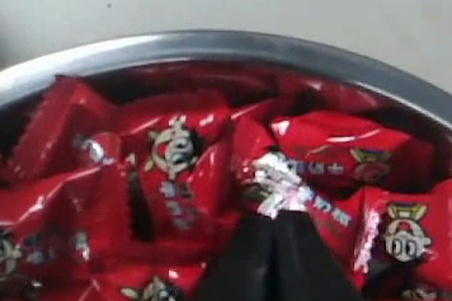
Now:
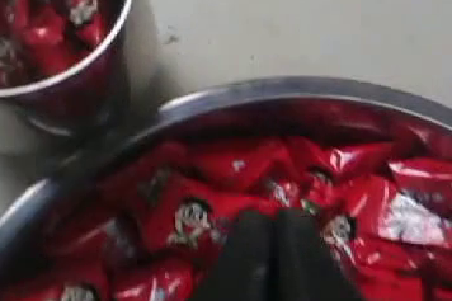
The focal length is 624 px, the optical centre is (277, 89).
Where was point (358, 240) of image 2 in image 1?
hidden
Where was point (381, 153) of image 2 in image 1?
[260, 113]
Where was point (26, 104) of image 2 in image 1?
out of view
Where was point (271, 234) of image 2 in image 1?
on the gripper
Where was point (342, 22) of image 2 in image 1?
out of view
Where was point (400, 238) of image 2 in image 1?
hidden
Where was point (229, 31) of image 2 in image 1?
out of view
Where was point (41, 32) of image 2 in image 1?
out of view
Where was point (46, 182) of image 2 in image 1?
out of view
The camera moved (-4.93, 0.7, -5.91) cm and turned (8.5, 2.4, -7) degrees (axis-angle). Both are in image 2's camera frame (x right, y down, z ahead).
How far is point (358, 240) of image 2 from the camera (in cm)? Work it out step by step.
In image 1: hidden, so can't triangulate
Estimated depth ≈ 20.9 cm
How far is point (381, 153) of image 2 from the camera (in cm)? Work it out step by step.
In image 1: (260, 113)
Lens distortion: small
Without the rotation = (260, 113) rotated by (-8.5, -2.4, 7) degrees = (225, 203)
Disparity in x = 225 − 381 = -156 px
Pixels from centre = 225 − 277 = -52 px
Depth = (focal length × move right − pixels from centre × move ahead) / disparity = (624 × (-4.93) − (-52) × (-5.91)) / (-156) = (-3076.32 − 307.32) / (-156) = -3383.64 / (-156) = 21.7 cm
